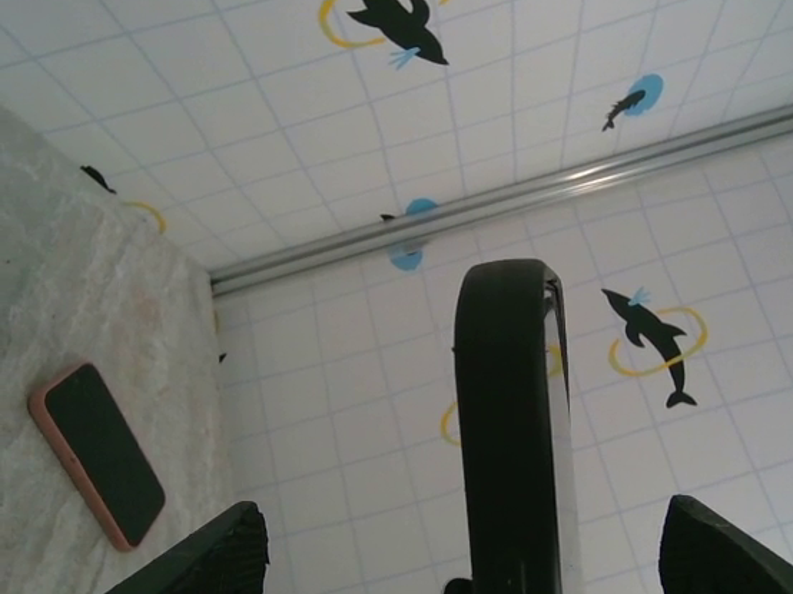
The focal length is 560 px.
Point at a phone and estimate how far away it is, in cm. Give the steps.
Position in the image: (75, 411)
Edge pixels: (56, 379), (147, 530)
Span in the image = √((147 - 56)² + (530 - 379)²) = 176 px
Physical span ≈ 14.5 cm
Distance = focal length × physical span / span in the image = 560 × 14.5 / 176 = 46.1 cm
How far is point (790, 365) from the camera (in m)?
0.72
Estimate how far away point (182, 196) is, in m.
0.65
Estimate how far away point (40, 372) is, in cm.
41.4
